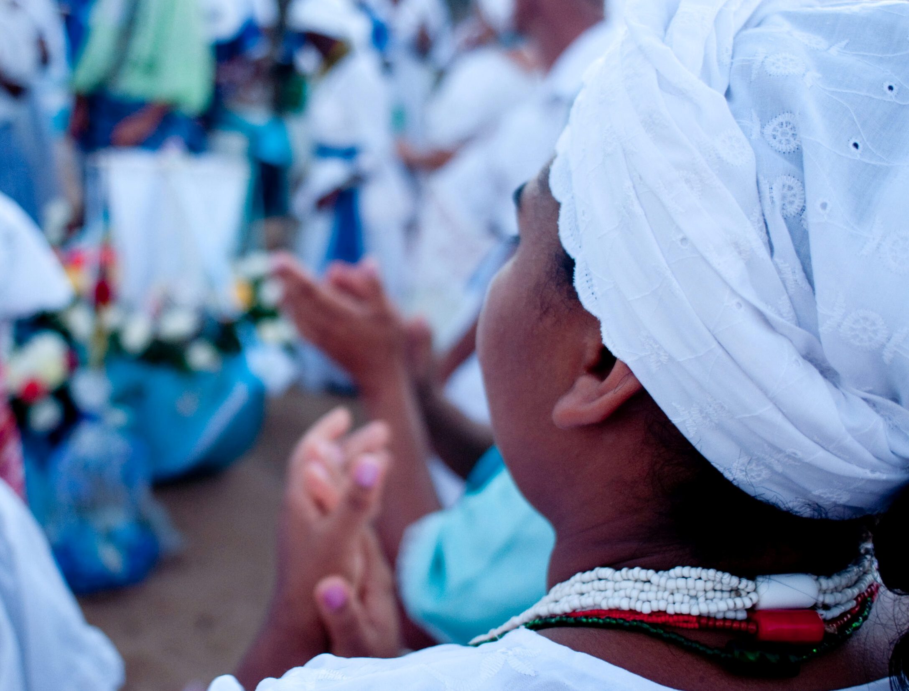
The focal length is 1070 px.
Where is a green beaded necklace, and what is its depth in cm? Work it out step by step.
Location: (724, 656)
Edges: (481, 645), (844, 642)
Apparent span = sqrt((844 - 481)^2 + (645 - 642)^2) = 363 px
Actual span ≈ 13.8 cm
Depth = focal length * actual span / apparent span = 1070 * 13.8 / 363 = 40.7 cm
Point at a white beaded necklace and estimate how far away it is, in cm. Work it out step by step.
Location: (697, 593)
Edges: (471, 642), (877, 579)
Apparent span = sqrt((877 - 471)^2 + (642 - 579)^2) = 411 px
Actual span ≈ 16.3 cm
Depth = focal length * actual span / apparent span = 1070 * 16.3 / 411 = 42.4 cm
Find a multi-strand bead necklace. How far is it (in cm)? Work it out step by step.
Location: (714, 610)
Edges: (477, 637), (870, 610)
Apparent span = sqrt((870 - 477)^2 + (637 - 610)^2) = 394 px
Actual span ≈ 15.4 cm
Depth = focal length * actual span / apparent span = 1070 * 15.4 / 394 = 41.8 cm
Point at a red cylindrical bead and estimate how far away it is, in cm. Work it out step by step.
Location: (788, 625)
Edges: (751, 619), (823, 629)
Apparent span = sqrt((823 - 751)^2 + (629 - 619)^2) = 73 px
Actual span ≈ 2.8 cm
Depth = focal length * actual span / apparent span = 1070 * 2.8 / 73 = 41.0 cm
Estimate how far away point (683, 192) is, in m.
0.392
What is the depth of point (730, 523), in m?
0.431
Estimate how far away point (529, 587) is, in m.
0.574
